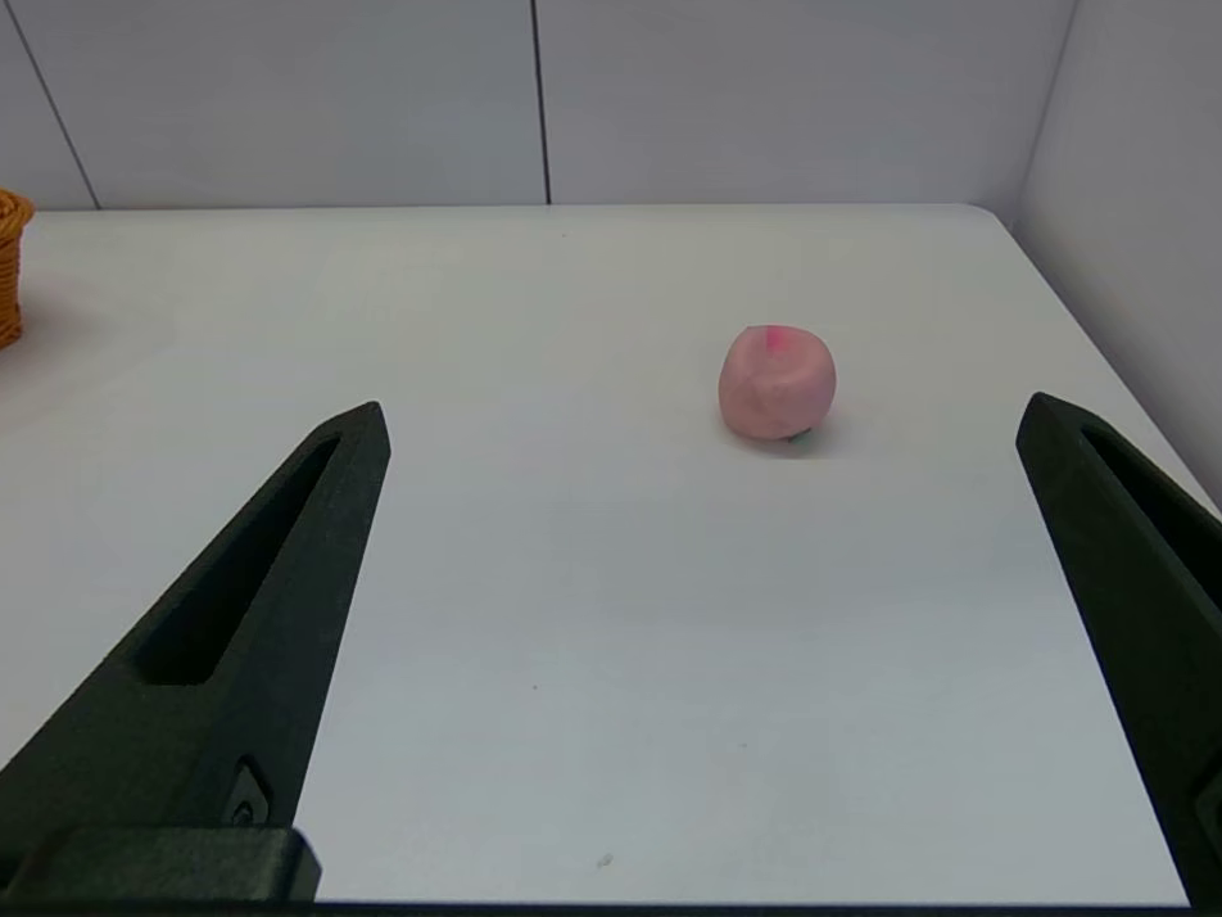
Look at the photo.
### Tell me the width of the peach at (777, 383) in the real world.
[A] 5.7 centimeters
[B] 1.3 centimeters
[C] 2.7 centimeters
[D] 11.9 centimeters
A

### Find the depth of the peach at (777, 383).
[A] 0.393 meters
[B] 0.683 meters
A

